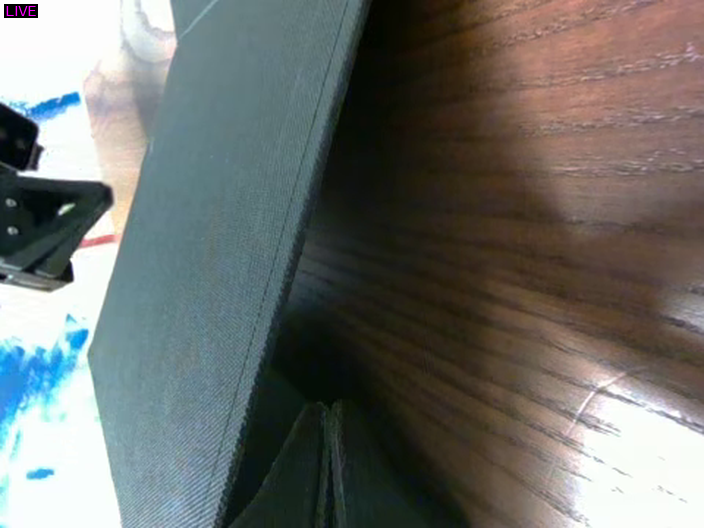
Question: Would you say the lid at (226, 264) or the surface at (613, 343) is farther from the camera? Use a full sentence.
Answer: Comparing the lid at (226, 264) with the surface at (613, 343), the object at greater depth is the lid at (226, 264).

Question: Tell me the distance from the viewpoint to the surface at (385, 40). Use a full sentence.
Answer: Looking through the camera, the surface at (385, 40) is about 12 cm away.

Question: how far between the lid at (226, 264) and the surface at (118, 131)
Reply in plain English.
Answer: Straight-line distance, the lid at (226, 264) to the surface at (118, 131): 50 cm.

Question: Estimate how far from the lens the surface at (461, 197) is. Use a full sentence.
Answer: As far as I can tell, the surface at (461, 197) is 11 cm from the camera.

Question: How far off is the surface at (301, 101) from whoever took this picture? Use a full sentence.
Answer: Looking through the camera, the surface at (301, 101) is about 9 cm away.

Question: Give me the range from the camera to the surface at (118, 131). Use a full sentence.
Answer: From the viewpoint of this photo, the surface at (118, 131) is 52 cm away.

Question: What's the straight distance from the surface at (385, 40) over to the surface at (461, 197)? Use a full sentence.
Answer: The estimated distance from the surface at (461, 197) to the surface at (385, 40) is 4 cm.

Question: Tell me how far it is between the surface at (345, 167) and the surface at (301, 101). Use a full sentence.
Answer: Measured point to point, the surface at (345, 167) and the surface at (301, 101) are 5 cm apart.

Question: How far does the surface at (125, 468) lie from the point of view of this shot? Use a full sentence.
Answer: From where the picture was taken, the surface at (125, 468) is about 13 cm away.

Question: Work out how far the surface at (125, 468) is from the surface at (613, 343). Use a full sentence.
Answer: In the real scene, the surface at (125, 468) and the surface at (613, 343) are separated by 13 cm, point to point.

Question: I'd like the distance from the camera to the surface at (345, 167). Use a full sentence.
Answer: The surface at (345, 167) is at a depth of 14 cm.

